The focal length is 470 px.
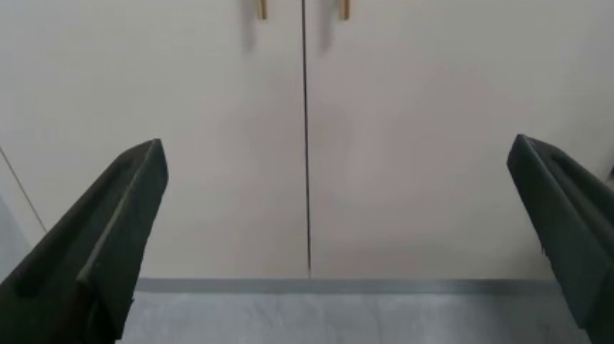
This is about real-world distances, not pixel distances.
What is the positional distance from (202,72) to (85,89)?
0.490 ft

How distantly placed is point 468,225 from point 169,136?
0.47 metres

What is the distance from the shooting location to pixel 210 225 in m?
0.73

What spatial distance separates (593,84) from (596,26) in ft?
0.25

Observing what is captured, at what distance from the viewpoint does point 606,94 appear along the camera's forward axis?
56.6 centimetres

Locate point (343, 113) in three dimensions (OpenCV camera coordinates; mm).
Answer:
(46, -74, 593)

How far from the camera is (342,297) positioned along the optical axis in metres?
0.93

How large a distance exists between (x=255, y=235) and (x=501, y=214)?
0.38 m

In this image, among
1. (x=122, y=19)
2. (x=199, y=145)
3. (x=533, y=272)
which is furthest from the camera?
(x=533, y=272)

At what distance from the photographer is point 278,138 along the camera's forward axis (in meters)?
0.62

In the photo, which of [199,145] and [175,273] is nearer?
[199,145]

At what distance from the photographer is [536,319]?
2.869 feet

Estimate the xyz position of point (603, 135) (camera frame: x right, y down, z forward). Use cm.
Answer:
(38.9, -4.9, 60.7)

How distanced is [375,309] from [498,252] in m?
0.27

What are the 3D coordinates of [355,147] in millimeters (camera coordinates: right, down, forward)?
(64, -33, 629)

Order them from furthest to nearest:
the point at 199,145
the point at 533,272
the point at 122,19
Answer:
1. the point at 533,272
2. the point at 199,145
3. the point at 122,19

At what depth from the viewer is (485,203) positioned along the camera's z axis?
69.1 cm

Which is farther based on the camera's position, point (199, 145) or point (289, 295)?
point (289, 295)

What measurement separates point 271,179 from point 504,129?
1.048 feet

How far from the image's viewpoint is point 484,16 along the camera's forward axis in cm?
50.7

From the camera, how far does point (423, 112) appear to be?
23.21 inches

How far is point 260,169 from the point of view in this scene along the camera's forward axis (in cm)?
65.3

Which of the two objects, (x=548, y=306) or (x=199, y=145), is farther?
(x=548, y=306)
